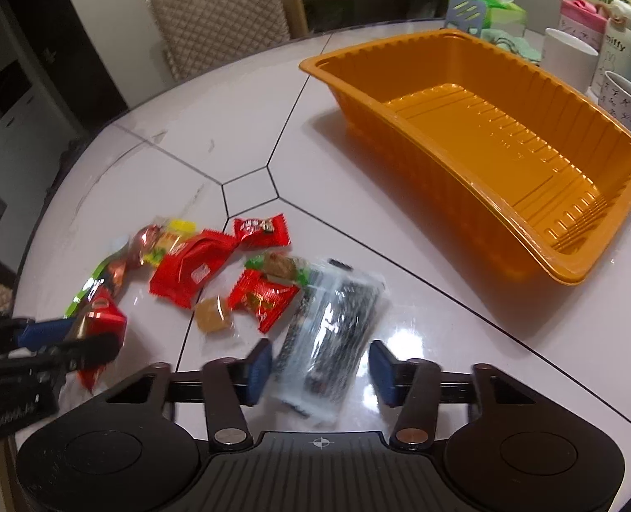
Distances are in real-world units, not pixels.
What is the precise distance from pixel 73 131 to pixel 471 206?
336.7 cm

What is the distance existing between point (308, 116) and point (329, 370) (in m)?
0.261

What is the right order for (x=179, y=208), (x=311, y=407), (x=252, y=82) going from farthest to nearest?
(x=252, y=82), (x=179, y=208), (x=311, y=407)

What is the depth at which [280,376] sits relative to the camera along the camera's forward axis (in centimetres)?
15.2

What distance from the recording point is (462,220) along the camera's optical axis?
0.641ft

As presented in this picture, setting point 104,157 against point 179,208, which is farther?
point 104,157

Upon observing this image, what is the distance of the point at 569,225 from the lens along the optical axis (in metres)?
0.184

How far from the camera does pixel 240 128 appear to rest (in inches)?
12.66

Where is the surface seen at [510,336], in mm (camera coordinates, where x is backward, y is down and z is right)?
(-159, 48, 120)

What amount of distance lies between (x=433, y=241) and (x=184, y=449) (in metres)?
0.195

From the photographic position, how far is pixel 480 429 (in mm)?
53

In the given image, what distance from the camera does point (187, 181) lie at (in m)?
0.289

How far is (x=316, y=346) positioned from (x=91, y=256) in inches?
10.44

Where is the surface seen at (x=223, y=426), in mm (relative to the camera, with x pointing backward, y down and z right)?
(-59, 37, -21)

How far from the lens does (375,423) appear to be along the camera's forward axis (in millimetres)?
151

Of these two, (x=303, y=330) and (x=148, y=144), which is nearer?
(x=303, y=330)

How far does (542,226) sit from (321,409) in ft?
0.667

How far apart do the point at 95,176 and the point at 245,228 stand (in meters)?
0.319

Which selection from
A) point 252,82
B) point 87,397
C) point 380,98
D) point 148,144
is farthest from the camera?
point 252,82

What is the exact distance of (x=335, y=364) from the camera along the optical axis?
15.5cm

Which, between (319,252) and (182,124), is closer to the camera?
(319,252)

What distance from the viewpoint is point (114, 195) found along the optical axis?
0.312m

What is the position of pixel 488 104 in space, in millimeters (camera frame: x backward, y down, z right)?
(-279, -173, 192)
